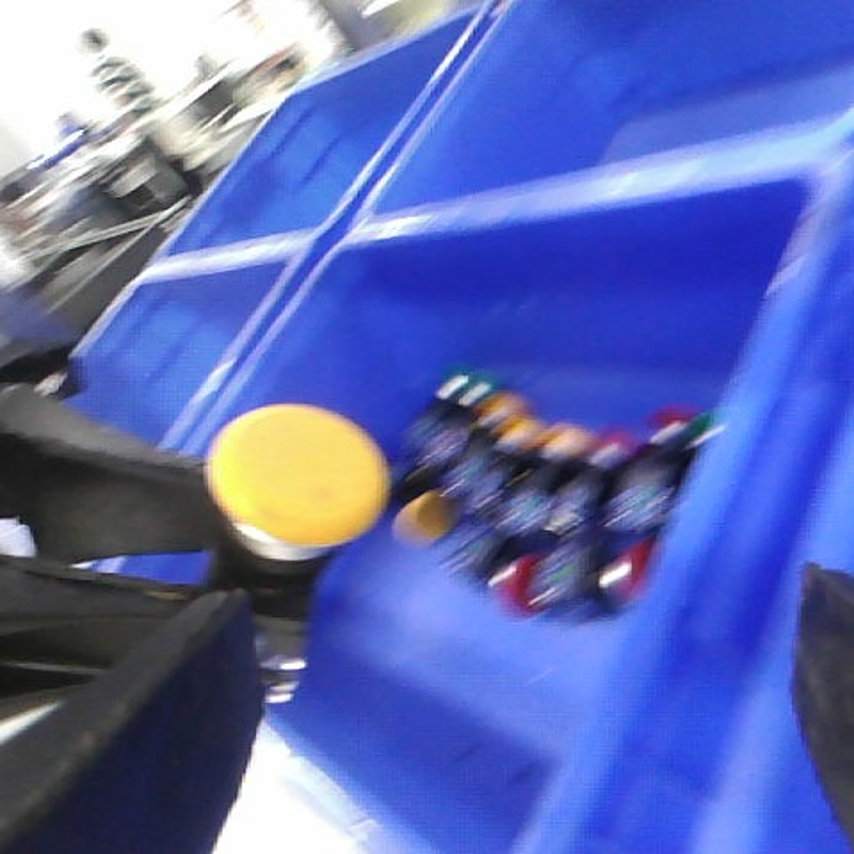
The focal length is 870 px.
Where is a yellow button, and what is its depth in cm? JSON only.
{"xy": [296, 472], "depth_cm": 19.2}
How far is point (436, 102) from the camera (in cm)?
74.9
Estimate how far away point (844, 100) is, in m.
0.671
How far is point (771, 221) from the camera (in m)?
0.409
